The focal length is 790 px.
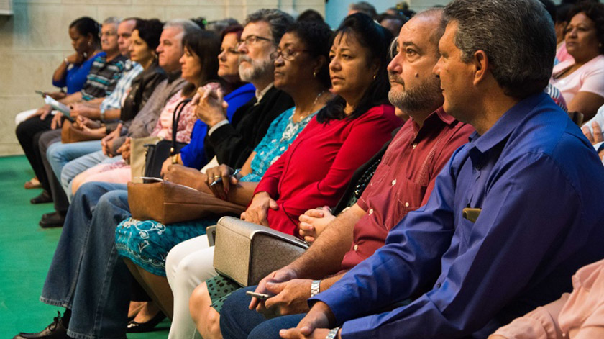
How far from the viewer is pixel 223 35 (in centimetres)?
478

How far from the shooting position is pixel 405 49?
2523 millimetres

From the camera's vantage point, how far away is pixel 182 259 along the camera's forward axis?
315 centimetres

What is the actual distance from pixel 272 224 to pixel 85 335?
102 centimetres

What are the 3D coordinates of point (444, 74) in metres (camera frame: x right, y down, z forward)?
(0.34, -0.23, 1.91)

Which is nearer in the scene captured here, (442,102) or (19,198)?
(442,102)

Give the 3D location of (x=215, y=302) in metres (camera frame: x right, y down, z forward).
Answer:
(-0.29, 0.45, 2.68)

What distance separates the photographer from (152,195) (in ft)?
10.9

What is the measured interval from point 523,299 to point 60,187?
5326 mm

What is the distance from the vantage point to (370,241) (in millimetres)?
2367

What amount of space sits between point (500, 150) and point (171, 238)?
1906 millimetres

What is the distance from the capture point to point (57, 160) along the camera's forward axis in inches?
245

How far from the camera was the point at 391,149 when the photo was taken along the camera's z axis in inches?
101

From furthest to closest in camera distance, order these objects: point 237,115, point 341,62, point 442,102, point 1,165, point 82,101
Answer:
point 1,165 → point 82,101 → point 237,115 → point 341,62 → point 442,102

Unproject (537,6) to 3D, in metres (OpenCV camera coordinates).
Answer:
(0.54, -0.37, 1.79)

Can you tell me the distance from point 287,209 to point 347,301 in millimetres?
1241

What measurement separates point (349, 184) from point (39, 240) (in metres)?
3.60

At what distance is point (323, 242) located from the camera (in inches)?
101

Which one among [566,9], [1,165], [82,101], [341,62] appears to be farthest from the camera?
[1,165]

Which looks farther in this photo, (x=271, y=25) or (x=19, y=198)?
(x=19, y=198)

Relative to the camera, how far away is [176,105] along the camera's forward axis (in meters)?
4.86

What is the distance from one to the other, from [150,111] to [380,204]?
340 centimetres
